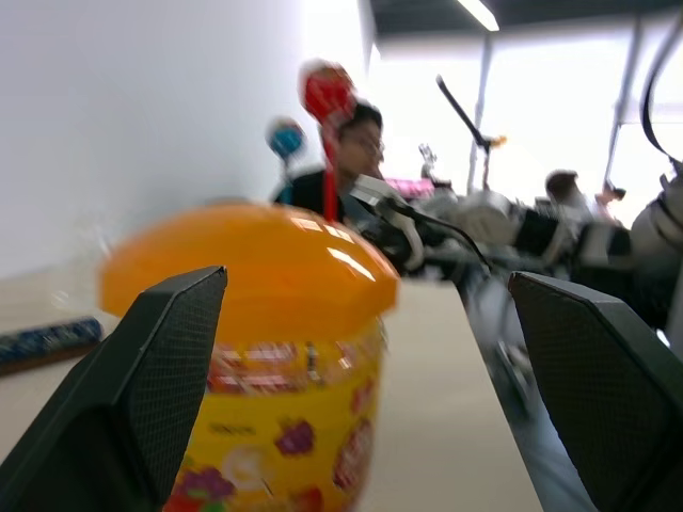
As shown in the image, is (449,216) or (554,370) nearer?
(554,370)

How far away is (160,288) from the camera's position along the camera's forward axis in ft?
0.257

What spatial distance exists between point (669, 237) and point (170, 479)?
1.426 ft

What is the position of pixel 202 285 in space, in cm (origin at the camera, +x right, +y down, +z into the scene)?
(-2.9, 0.6, 8.7)

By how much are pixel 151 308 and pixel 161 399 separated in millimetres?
15

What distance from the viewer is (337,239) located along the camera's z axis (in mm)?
189

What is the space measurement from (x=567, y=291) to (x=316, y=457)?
0.137 meters

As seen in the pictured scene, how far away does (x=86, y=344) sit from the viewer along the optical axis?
50.8 cm

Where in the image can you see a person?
(358, 160)

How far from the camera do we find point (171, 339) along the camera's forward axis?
0.230ft

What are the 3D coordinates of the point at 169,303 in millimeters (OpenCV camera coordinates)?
(-30, 8, 72)

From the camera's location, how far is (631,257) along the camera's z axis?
1.300 ft

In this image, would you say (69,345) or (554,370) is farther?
(69,345)

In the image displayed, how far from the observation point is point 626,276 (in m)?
0.399

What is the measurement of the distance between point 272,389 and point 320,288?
0.044m

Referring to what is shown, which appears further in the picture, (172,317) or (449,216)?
(449,216)

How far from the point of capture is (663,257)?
371 mm

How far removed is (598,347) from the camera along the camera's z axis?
6.9cm
